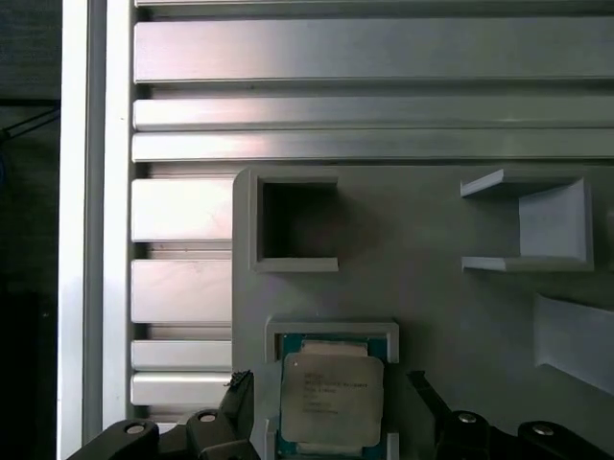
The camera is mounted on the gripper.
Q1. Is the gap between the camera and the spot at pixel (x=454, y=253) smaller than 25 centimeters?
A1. yes

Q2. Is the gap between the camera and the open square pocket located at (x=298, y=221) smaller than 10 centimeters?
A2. no

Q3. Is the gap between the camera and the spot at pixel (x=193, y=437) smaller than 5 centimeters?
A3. no

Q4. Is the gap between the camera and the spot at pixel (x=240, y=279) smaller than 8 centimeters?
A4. no

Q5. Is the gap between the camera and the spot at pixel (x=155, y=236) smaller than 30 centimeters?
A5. yes

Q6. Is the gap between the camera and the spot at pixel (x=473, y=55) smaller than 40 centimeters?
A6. yes

